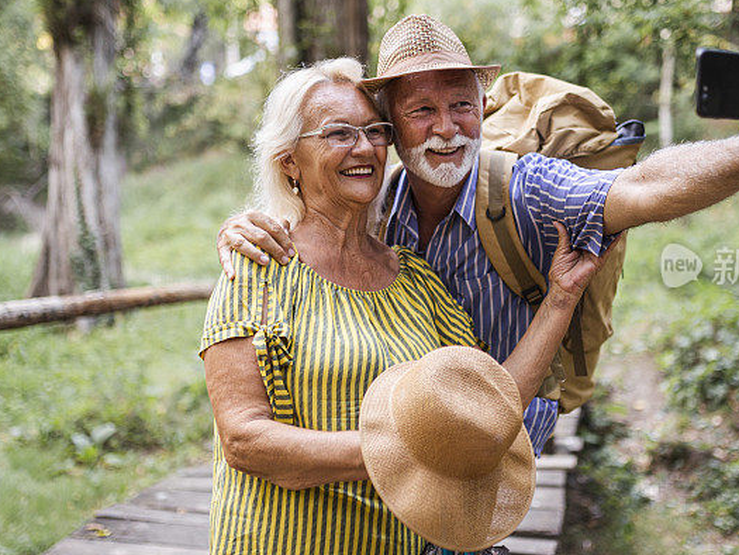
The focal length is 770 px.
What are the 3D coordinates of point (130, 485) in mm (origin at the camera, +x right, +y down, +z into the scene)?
(-1590, 1383, 5235)

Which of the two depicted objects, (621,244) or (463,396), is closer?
(463,396)

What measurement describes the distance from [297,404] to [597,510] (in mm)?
4148

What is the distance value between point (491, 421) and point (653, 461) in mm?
5079

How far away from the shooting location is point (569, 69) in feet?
19.7

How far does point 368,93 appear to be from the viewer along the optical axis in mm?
2025

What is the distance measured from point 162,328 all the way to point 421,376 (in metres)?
8.20

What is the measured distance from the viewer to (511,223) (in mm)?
2012

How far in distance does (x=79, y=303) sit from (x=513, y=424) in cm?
350

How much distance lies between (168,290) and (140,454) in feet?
4.45

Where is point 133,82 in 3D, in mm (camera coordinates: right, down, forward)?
(-3243, -2684, 10708)

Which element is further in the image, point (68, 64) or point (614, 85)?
point (68, 64)

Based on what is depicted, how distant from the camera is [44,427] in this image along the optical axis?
593cm

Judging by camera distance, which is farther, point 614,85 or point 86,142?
point 86,142

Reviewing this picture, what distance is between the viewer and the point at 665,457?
5932mm

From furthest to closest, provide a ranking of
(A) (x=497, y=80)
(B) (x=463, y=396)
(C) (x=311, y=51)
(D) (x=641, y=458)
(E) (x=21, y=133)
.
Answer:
(E) (x=21, y=133) > (D) (x=641, y=458) > (C) (x=311, y=51) > (A) (x=497, y=80) > (B) (x=463, y=396)

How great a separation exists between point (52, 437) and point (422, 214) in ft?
15.4

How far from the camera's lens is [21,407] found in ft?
21.0

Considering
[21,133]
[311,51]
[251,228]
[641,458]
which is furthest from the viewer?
[21,133]

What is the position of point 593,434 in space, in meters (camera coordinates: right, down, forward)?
(1.76, 1.23, 5.96)

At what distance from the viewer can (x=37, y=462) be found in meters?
5.43

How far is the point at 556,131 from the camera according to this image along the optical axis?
2.22 metres

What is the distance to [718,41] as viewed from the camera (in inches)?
220
